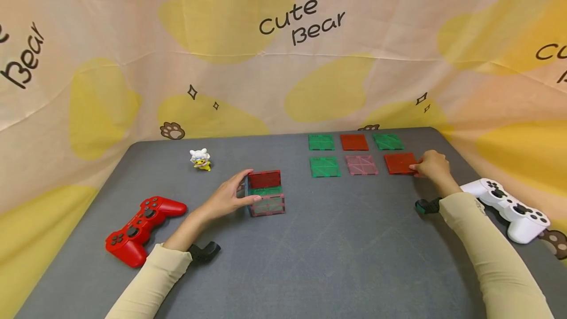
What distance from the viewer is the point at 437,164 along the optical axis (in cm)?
46.2

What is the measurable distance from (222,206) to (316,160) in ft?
1.026

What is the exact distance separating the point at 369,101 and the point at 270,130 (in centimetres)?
31.9

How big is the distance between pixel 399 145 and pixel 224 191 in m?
0.535

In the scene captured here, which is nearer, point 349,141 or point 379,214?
point 379,214

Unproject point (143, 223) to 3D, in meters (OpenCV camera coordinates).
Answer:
(-0.298, 0.150, 0.436)

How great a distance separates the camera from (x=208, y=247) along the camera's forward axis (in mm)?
407

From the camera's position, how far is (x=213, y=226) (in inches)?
18.33

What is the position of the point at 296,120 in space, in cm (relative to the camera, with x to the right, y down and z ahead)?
(3.1, -13.6, 66.0)

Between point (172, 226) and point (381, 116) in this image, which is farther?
point (381, 116)

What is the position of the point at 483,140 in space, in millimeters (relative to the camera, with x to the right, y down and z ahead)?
(528, -54, 563)

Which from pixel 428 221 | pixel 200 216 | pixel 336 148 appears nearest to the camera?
pixel 200 216

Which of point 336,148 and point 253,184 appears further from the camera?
point 336,148

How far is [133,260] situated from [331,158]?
0.524 m

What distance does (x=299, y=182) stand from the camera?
0.553 m

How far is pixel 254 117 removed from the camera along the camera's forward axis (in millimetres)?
647

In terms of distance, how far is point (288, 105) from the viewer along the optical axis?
2.030 ft

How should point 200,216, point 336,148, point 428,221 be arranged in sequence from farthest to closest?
1. point 336,148
2. point 428,221
3. point 200,216

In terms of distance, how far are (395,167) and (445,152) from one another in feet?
0.609

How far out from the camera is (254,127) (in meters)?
0.679

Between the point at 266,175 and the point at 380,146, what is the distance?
0.378m

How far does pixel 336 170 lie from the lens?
1.908 feet

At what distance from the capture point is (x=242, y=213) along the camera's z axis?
0.492 m
